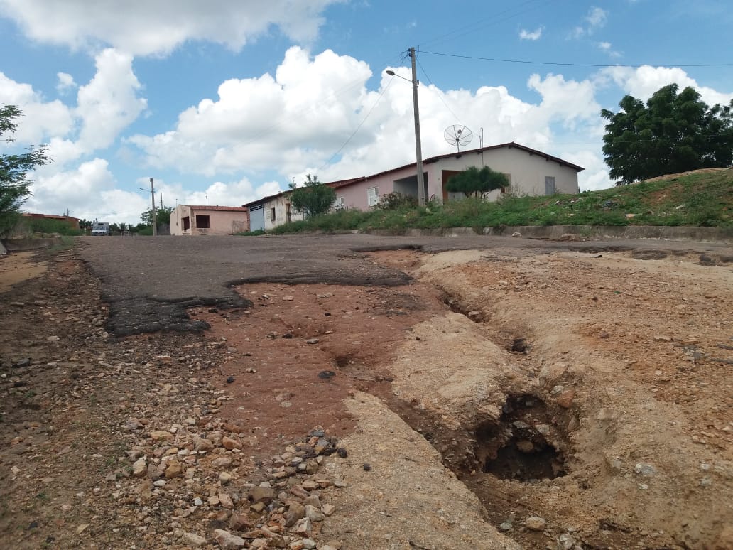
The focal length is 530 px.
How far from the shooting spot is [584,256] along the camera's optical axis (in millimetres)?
6543

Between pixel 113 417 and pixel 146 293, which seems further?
pixel 146 293

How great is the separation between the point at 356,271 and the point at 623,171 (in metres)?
19.7

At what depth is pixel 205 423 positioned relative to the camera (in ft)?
9.27

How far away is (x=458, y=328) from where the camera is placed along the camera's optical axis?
173 inches

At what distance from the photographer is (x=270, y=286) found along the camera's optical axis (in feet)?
18.1

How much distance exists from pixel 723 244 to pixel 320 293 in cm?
626

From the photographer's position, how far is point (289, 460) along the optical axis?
251cm

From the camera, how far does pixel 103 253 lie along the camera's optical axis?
8062 millimetres

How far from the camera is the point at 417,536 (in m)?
2.07

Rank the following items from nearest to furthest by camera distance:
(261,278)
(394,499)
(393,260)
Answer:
(394,499) → (261,278) → (393,260)

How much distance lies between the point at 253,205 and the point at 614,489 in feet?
119

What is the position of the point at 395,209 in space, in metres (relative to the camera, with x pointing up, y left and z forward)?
(2.30, -1.05, 18.70)

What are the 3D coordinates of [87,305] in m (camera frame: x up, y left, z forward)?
(-0.28, 2.55, 4.81)

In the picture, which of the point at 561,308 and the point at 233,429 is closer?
the point at 233,429

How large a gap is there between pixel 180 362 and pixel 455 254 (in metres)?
4.25

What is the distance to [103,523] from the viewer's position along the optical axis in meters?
2.03

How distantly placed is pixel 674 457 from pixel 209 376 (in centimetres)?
266

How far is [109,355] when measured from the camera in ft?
12.0

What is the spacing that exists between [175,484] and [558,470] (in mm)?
2073

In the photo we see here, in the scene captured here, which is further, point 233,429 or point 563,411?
point 563,411

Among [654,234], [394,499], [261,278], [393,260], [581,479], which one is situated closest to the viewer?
[394,499]

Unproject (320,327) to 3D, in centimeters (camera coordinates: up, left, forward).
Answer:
(-44, 38, 442)
